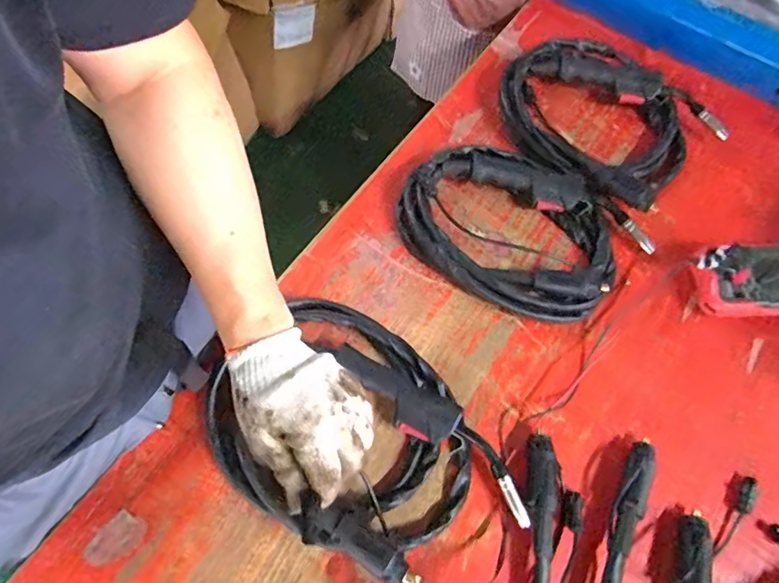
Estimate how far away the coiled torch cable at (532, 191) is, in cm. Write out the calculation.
Edges: (397, 199), (614, 278)
Physical span ≈ 30.7 cm
Apparent span = sqrt((614 - 397)^2 + (278 - 199)^2) = 231 px
Focal length ≈ 480 px
Distance = focal length * physical span / apparent span = 480 * 30.7 / 231 = 63.8 cm
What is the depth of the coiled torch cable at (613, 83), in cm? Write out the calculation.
Edges: (504, 69), (683, 164)
Physical span ≈ 30.5 cm
Apparent span = sqrt((683 - 504)^2 + (164 - 69)^2) = 203 px
Distance = focal length * physical span / apparent span = 480 * 30.5 / 203 = 72.1 cm
